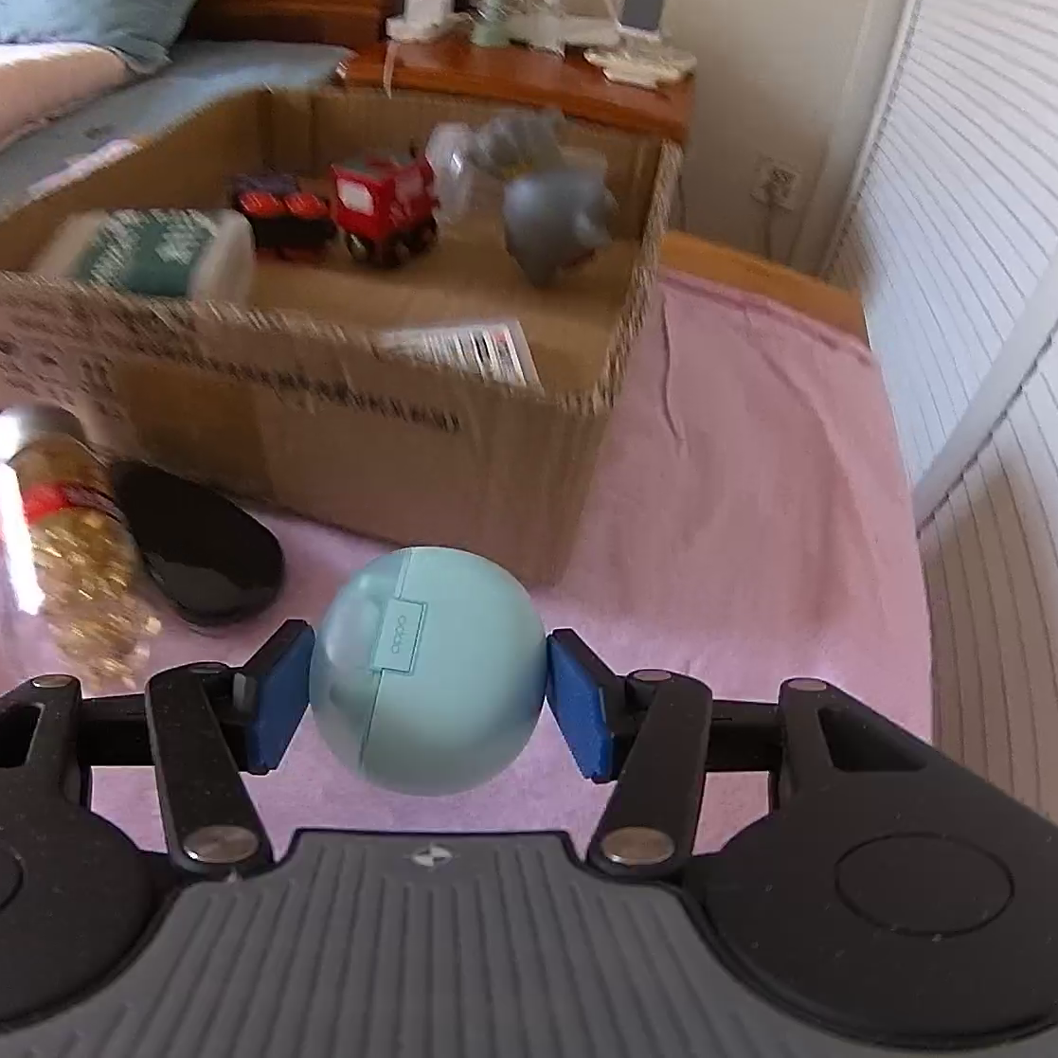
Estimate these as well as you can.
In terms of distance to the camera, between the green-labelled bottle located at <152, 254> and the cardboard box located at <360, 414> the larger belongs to the green-labelled bottle.
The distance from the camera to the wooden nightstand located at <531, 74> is 83 cm.
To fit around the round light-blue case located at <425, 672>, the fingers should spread 4 cm.
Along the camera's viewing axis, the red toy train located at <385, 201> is 29 cm out.
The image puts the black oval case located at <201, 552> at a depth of 21 cm.
